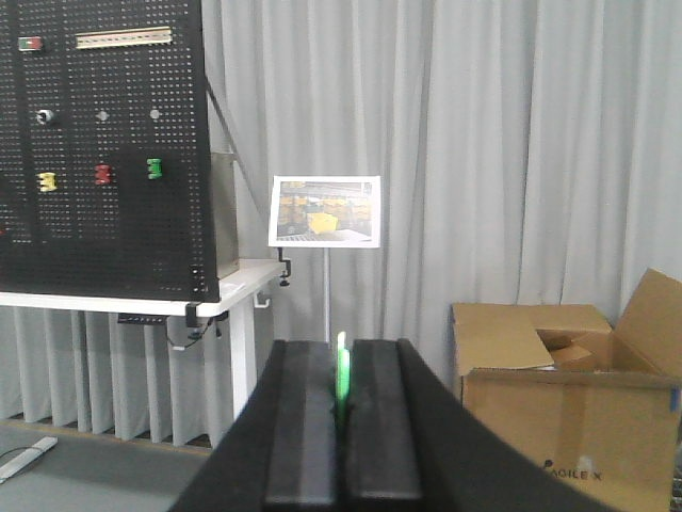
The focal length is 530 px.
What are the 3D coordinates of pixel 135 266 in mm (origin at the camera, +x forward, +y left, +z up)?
(1332, 516, -66)

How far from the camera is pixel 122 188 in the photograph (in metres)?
1.304

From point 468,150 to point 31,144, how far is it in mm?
1314

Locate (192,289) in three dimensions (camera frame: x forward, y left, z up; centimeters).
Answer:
(130.6, 36.7, -12.3)

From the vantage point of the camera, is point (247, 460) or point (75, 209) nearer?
point (247, 460)

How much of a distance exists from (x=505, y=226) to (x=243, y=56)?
43.72 inches

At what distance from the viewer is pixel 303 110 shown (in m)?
1.850

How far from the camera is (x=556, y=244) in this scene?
1837mm

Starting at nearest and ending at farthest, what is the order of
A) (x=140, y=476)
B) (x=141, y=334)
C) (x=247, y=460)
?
(x=247, y=460), (x=140, y=476), (x=141, y=334)

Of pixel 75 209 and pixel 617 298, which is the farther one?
pixel 617 298

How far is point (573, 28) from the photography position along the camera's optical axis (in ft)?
5.458

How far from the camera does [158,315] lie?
52.86 inches

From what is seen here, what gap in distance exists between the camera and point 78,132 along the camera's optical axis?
130.6 centimetres

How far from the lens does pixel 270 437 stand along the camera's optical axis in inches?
3.16

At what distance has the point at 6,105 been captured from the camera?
1.340 meters

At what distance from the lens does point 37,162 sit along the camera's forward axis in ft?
4.419

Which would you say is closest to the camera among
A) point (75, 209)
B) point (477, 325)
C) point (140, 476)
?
point (75, 209)

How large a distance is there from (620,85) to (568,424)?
105.8cm

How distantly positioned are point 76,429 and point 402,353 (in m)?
2.621

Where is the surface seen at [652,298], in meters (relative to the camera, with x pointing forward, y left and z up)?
(1.515, -0.891, -0.165)

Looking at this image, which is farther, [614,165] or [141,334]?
[141,334]

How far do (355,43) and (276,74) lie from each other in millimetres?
303

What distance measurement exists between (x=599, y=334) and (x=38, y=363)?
7.347 ft
